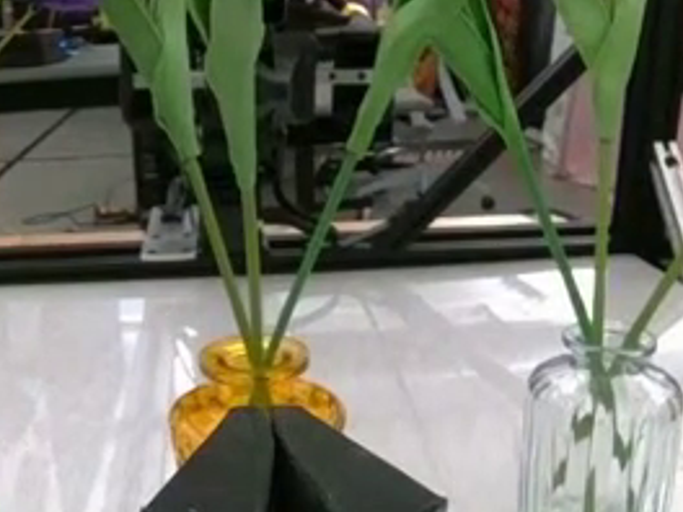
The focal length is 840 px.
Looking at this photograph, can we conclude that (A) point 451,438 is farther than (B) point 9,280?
No

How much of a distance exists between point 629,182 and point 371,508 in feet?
2.53

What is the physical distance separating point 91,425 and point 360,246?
352mm

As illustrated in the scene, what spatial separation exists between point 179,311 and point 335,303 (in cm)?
12.7

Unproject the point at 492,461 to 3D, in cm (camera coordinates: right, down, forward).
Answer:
(7.9, 11.1, 46.5)

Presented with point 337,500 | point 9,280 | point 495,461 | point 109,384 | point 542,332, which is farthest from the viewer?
point 9,280

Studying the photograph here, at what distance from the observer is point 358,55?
61.5 centimetres

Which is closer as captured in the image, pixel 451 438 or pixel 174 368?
pixel 451 438

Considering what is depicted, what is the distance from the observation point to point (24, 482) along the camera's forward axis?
0.43 metres

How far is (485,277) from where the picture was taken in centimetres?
75.2

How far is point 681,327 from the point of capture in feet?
2.12

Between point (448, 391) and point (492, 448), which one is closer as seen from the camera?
point (492, 448)

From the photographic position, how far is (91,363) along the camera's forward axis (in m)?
0.58

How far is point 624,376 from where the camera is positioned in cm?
36.1

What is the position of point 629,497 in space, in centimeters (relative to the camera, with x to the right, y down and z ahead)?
(11.8, 10.1, 36.7)

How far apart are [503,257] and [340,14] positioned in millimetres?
292

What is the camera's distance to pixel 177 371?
1.853 ft

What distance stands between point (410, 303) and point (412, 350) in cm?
9.6

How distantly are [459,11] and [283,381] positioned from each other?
155 mm

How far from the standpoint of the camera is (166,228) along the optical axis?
2.704 feet

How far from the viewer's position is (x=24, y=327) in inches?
25.13

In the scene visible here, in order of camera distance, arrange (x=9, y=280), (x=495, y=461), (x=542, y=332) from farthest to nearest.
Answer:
(x=9, y=280) → (x=542, y=332) → (x=495, y=461)

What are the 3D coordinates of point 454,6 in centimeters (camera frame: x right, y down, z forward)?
(3.6, -8.5, 30.5)
